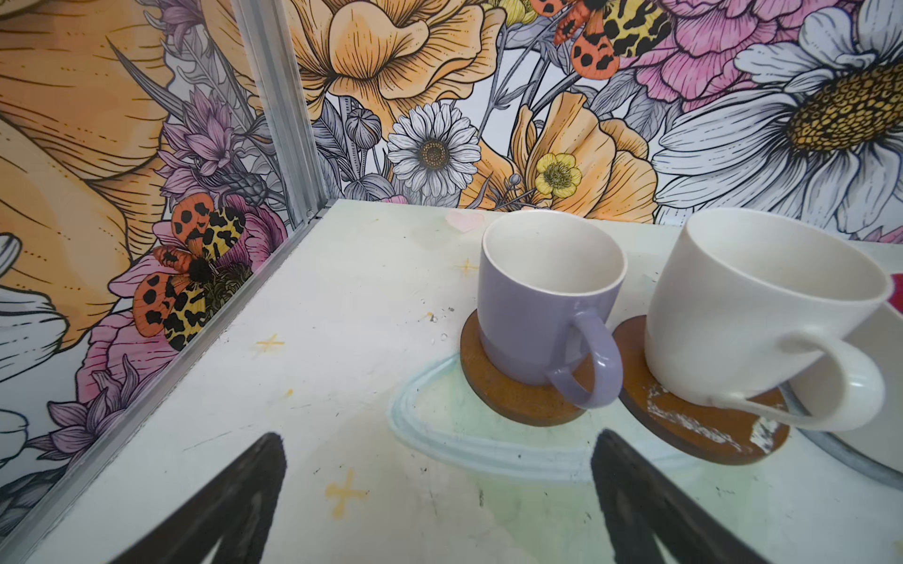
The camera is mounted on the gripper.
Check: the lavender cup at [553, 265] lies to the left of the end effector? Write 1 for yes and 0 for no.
0
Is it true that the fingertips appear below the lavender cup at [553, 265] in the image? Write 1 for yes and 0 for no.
1
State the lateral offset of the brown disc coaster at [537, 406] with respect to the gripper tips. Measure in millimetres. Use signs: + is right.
67
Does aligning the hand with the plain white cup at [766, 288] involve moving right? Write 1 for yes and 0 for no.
1
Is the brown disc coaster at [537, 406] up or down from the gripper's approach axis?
down
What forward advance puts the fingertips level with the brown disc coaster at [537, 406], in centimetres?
9.0
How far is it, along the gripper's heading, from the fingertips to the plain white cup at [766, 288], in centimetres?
6.3
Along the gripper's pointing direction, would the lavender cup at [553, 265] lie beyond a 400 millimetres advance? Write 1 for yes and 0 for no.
0
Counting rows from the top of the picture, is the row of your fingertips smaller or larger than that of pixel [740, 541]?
smaller
